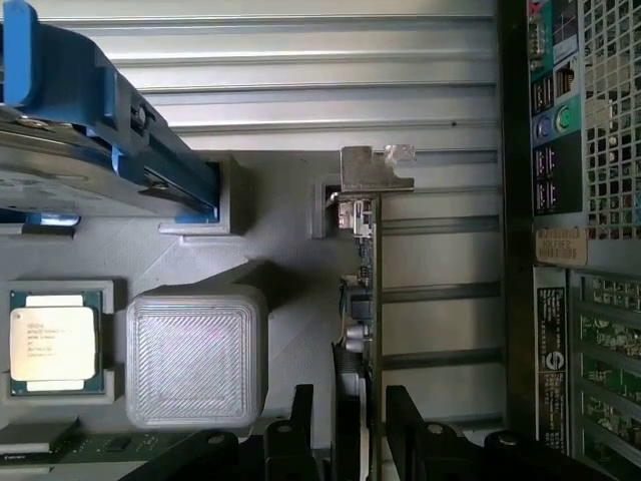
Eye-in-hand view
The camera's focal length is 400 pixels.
From where the picture was taken, the silver chip located at (54, 342) is about 7.9 inches away.
From the viewpoint of this photo, the grey ribbed block located at (197, 352) is 3.1 inches away.
The point at (362, 135) is more remote from the camera than the point at (592, 49) by 2.4 inches.
The gpu located at (363, 291) lies at roughly 6.3 inches from the camera.
In this image, the depth of the point at (404, 301) is roughly 9.2 inches.
